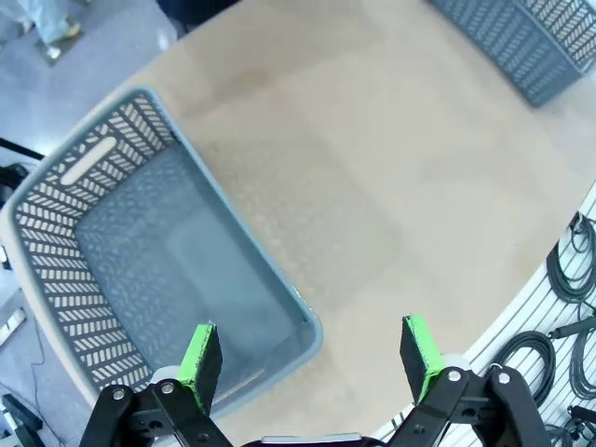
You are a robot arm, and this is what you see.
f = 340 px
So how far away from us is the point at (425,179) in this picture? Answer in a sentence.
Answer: The point at (425,179) lies at roughly 40.4 centimetres from the camera.
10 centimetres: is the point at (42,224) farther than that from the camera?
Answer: Yes
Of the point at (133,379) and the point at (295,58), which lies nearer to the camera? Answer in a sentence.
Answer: Comparing the point at (133,379) with the point at (295,58), the nearer to the camera is the point at (133,379).
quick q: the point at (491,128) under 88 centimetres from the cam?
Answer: Yes
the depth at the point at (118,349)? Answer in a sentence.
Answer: The estimated depth of the point at (118,349) from the camera is 33.6 centimetres.
